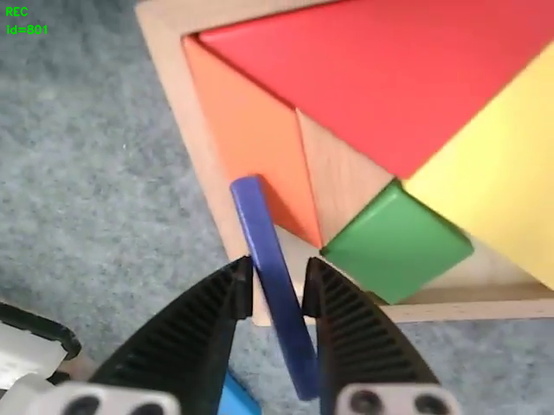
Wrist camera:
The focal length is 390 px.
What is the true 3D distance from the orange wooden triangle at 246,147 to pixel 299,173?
roughly 19 mm
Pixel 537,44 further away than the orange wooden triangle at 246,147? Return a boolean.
false
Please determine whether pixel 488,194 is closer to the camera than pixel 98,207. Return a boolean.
true
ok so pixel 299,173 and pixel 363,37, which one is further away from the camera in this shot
pixel 299,173
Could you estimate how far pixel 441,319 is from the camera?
roughly 146 mm
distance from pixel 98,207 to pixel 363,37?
roughly 114 mm
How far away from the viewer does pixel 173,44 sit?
roughly 106 mm
